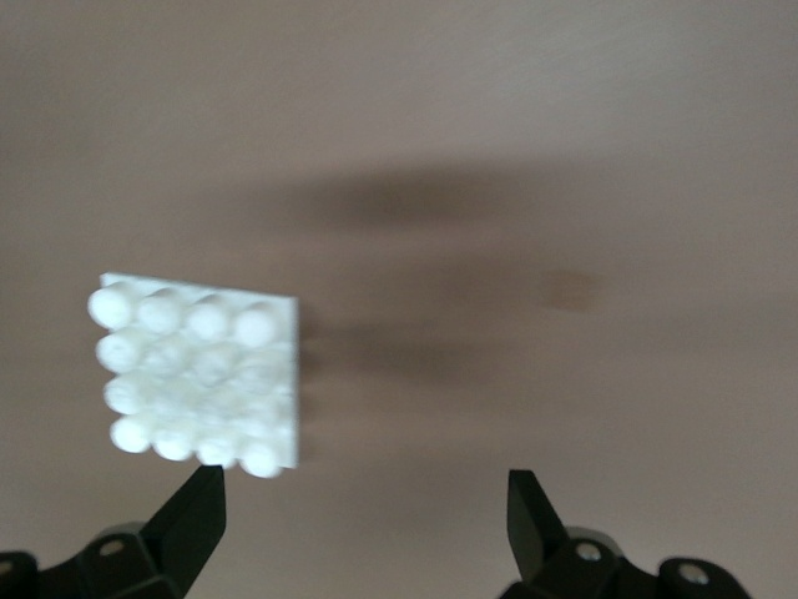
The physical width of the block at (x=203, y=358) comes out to 12.6 centimeters.
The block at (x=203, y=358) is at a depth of 29.0 centimeters.
